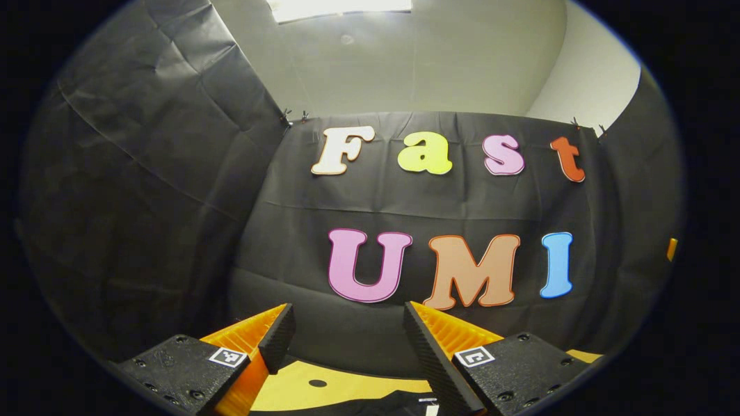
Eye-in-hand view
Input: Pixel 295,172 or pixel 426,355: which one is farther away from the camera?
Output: Pixel 295,172
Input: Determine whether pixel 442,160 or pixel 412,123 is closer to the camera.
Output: Pixel 442,160
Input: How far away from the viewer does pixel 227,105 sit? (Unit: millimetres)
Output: 669mm
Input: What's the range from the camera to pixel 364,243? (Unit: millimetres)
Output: 762mm
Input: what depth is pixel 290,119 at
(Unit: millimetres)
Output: 1259mm
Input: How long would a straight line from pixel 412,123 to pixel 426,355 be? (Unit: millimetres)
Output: 1018mm
